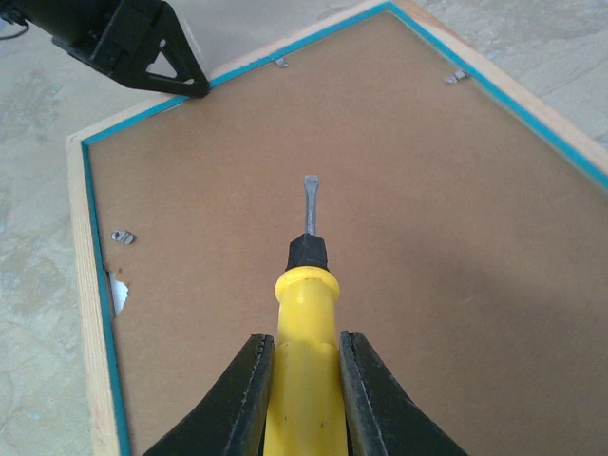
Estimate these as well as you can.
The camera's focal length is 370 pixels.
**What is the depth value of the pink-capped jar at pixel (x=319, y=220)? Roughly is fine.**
The camera can't see the pink-capped jar from here.

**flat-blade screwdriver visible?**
yes

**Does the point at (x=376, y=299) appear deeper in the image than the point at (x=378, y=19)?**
no

